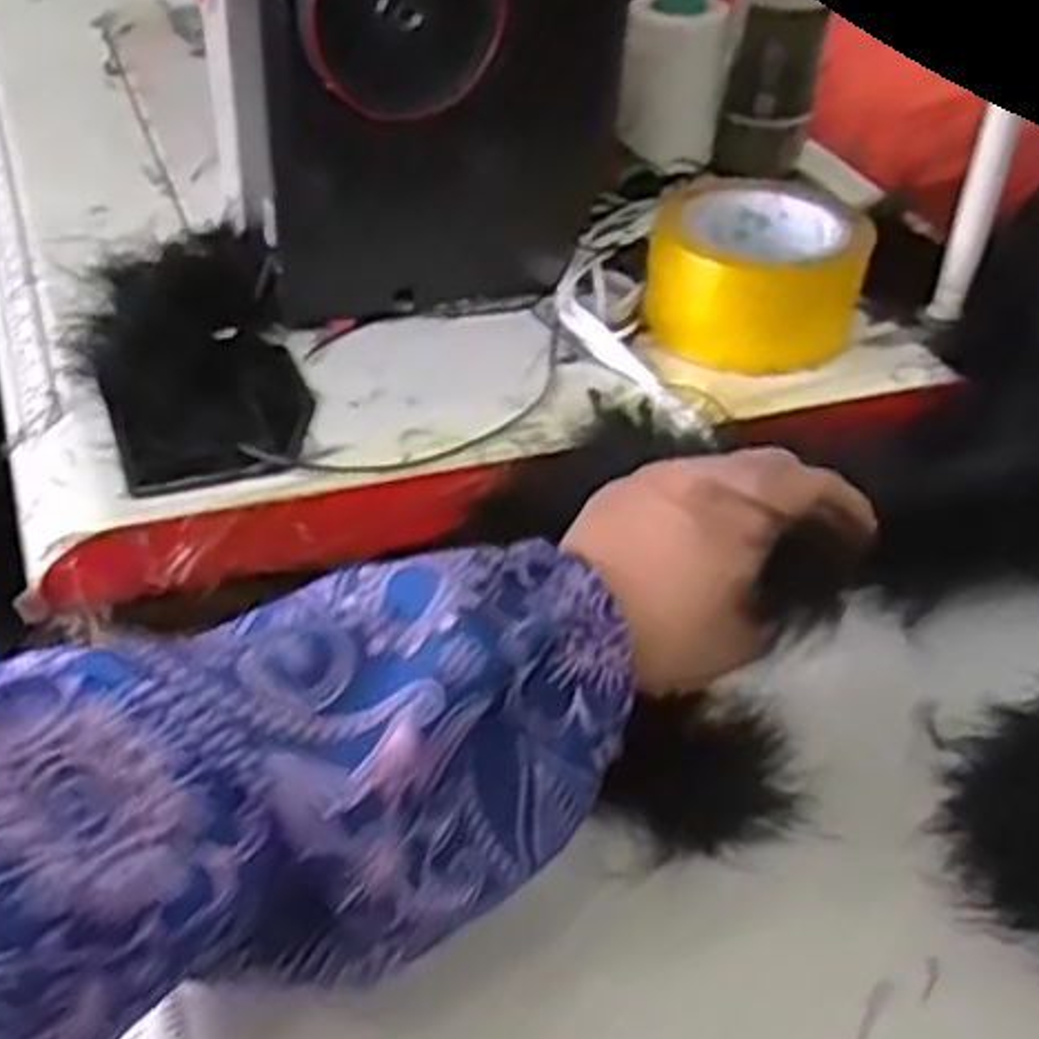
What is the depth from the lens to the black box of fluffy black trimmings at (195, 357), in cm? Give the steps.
Edge pixels: (158, 245), (229, 481)
Real size across the line of sight ≈ 12.4 cm
Apparent size = sqrt((229 - 158)^2 + (481 - 245)^2) = 246 px
Focal length ≈ 1240 px
Depth = focal length * real size / apparent size = 1240 * 12.4 / 246 = 62.5 cm
